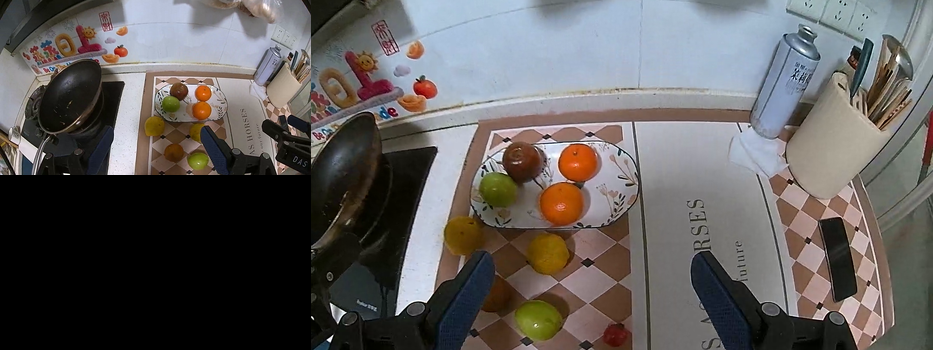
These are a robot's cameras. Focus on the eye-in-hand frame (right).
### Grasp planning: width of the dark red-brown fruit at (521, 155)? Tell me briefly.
In reality, the dark red-brown fruit at (521, 155) is 68 mm wide.

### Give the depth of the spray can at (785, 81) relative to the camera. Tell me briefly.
The spray can at (785, 81) has a depth from the camera of 349 mm.

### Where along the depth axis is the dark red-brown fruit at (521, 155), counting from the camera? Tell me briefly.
In this image, the depth of the dark red-brown fruit at (521, 155) is roughly 402 mm.

